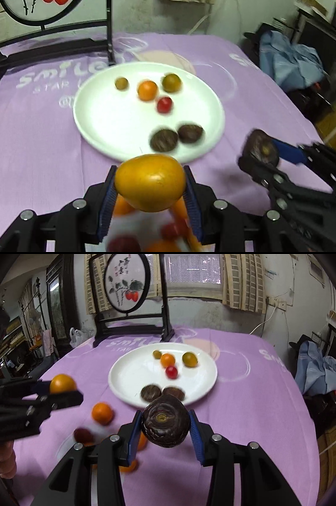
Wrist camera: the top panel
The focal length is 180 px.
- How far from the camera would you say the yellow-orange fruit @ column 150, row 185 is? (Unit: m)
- The depth is 0.090m.
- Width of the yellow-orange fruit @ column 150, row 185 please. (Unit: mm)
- Something like 40mm.
